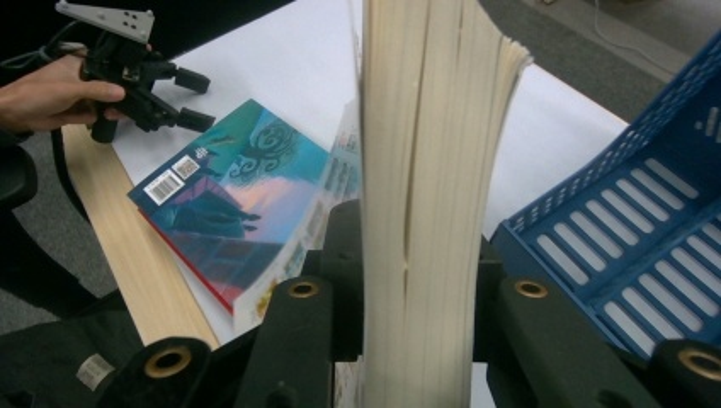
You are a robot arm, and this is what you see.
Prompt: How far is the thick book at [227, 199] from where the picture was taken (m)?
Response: 0.361 m from the camera.

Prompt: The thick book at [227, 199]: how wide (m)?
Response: Maybe 0.170 m.

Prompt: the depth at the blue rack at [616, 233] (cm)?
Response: I'd say 36.7 cm.

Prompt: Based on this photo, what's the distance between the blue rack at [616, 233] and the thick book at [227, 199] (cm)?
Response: Best guess: 38.8 cm.

